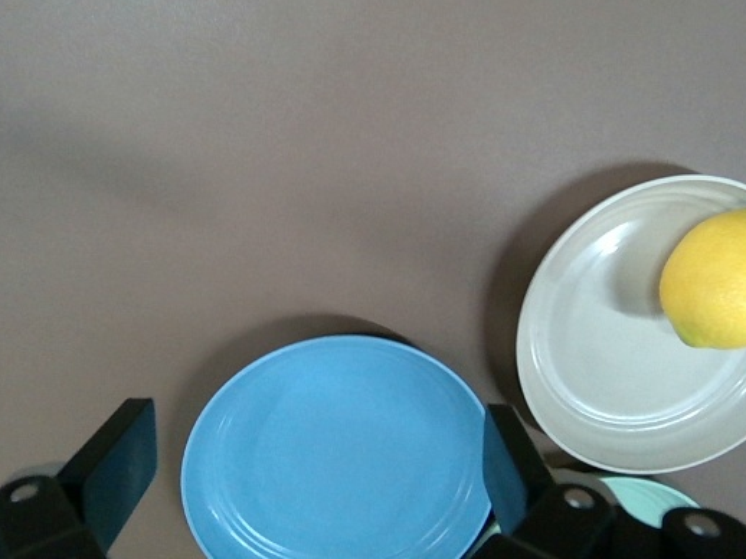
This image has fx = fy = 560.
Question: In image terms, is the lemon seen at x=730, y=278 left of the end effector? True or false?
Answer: False.

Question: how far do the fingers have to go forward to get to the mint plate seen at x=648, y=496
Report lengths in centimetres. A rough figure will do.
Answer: Around 20 centimetres forward.

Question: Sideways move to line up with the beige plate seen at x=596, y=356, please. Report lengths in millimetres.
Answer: 167 millimetres to the right, roughly.

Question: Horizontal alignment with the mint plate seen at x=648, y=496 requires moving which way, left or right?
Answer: The mint plate seen at x=648, y=496? right.

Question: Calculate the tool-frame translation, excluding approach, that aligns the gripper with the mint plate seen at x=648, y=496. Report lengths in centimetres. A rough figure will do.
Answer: It's 21 centimetres to the right and 14 centimetres down in the gripper's frame.

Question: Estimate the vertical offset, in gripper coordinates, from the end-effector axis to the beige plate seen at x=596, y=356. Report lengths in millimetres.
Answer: The gripper should go 44 millimetres down.

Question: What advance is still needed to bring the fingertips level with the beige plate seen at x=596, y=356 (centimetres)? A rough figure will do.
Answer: About 20 centimetres along the axis.

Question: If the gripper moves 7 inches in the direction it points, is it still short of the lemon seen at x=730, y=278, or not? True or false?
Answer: False.

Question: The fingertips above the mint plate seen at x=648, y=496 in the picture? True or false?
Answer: True.

